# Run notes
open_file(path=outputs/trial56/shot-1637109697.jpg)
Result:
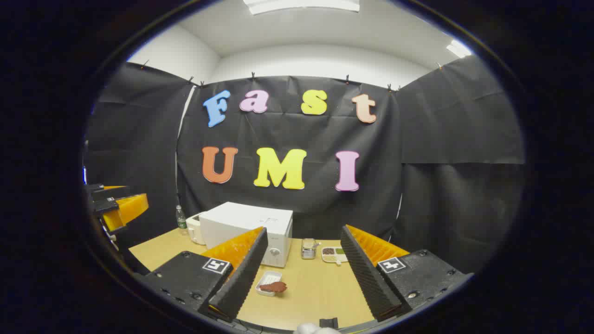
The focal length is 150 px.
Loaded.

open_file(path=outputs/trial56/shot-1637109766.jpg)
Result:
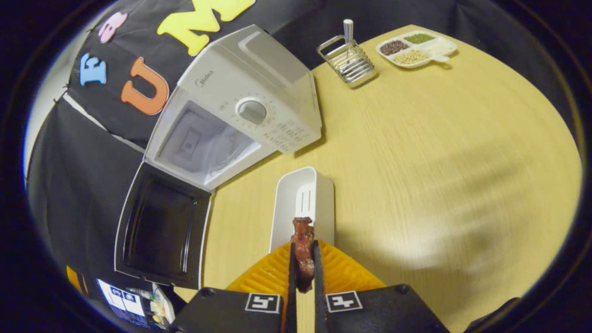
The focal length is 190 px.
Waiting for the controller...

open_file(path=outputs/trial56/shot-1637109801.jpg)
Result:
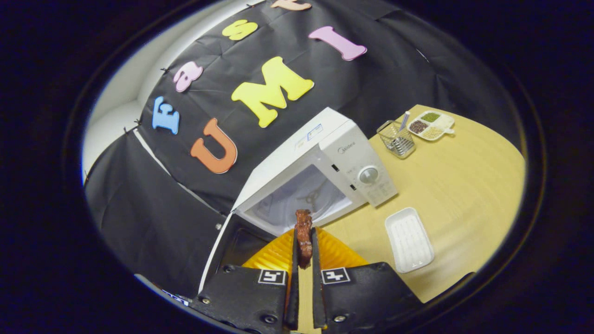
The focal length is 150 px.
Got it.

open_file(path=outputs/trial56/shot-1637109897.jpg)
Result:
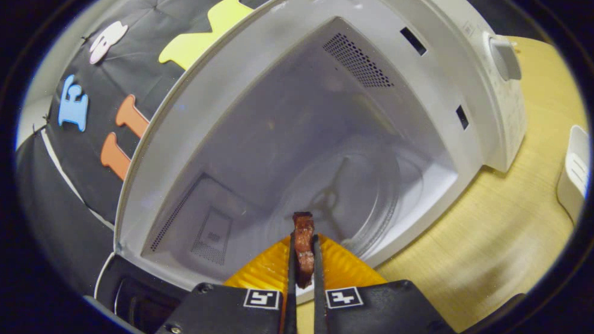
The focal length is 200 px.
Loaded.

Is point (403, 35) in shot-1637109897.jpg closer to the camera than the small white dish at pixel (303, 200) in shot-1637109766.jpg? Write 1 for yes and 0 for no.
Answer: 1
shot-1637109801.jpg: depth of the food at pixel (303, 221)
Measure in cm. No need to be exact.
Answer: approx. 14 centimeters
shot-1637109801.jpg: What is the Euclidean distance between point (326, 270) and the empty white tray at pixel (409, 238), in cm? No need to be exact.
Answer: approx. 27 centimeters
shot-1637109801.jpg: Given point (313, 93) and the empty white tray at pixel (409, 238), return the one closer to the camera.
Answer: the empty white tray at pixel (409, 238)
